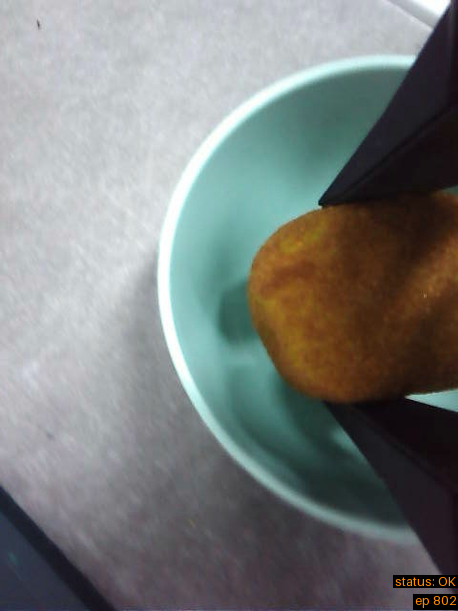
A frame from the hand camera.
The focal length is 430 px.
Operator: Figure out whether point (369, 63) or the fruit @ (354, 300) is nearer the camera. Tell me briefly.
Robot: The fruit @ (354, 300).
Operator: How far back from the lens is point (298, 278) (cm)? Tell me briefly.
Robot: 10.2 cm or so.
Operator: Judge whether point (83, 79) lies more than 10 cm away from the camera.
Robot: yes
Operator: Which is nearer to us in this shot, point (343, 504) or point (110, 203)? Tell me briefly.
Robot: Looks like point (343, 504).
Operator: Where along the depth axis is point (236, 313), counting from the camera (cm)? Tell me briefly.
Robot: 15.1 cm.
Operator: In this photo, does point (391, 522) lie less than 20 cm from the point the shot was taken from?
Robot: yes
